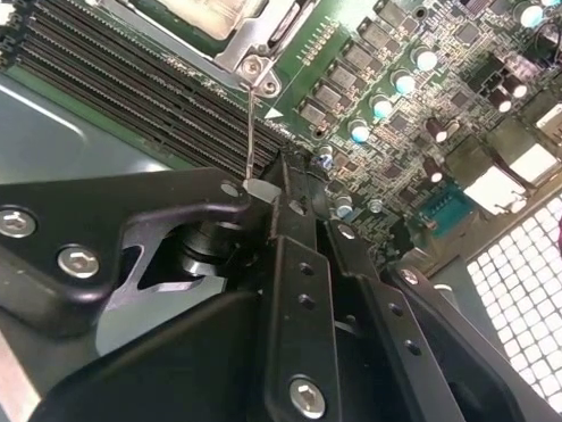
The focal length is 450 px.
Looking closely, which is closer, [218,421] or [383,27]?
[218,421]

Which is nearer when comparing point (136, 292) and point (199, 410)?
point (199, 410)

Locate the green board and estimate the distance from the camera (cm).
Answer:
(401, 32), 18.4 cm

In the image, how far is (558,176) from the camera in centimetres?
19.2

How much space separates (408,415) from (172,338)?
38 millimetres

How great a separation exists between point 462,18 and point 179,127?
0.129 m

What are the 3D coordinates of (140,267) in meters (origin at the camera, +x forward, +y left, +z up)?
(0.094, 0.030, -0.012)

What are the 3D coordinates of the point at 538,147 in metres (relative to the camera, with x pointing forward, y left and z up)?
(0.187, -0.105, 0.026)

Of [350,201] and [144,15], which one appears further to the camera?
[350,201]

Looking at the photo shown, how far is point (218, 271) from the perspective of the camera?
109 millimetres

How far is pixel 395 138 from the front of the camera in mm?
214

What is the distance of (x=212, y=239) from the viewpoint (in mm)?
106

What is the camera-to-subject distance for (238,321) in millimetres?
80

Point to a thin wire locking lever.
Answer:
[251,139]

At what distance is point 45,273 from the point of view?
0.064m

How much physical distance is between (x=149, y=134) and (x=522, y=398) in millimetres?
179

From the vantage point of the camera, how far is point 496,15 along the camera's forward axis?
0.594ft

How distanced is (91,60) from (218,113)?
0.059 m

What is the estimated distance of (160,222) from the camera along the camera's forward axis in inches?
3.59
